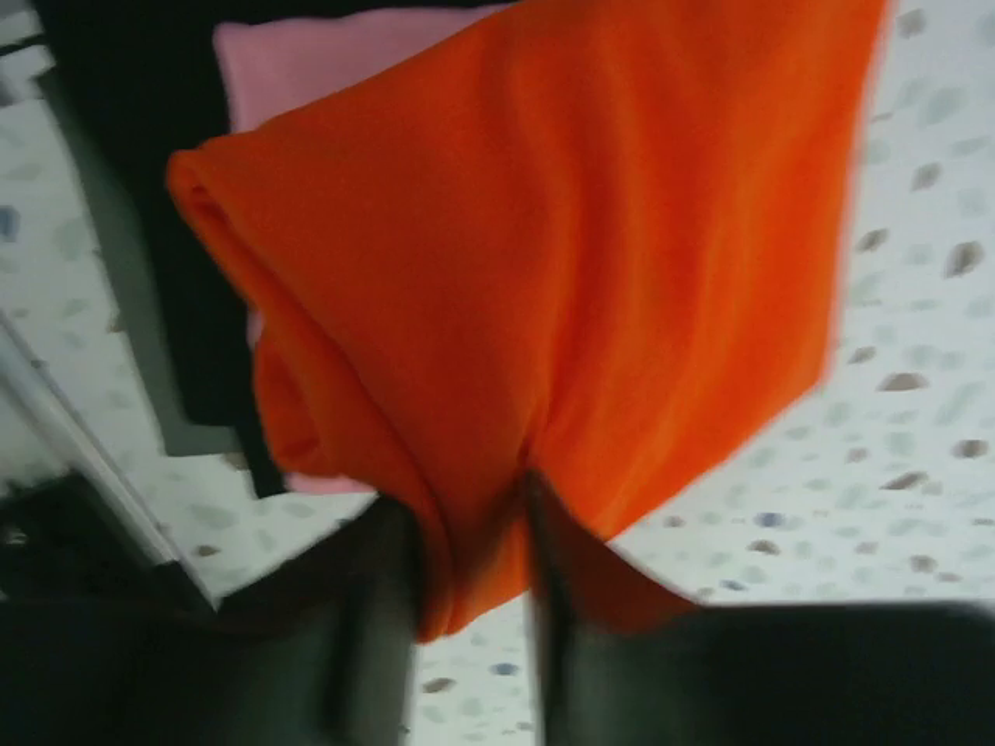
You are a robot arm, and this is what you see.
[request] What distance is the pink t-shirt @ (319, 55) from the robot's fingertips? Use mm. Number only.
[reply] 149
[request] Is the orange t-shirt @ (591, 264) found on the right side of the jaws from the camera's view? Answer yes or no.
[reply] yes
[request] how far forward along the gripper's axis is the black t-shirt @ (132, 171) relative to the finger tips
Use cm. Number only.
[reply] 13.1
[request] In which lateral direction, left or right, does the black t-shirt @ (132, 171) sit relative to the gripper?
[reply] left
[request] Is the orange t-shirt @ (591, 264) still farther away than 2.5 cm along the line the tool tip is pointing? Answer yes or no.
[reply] yes
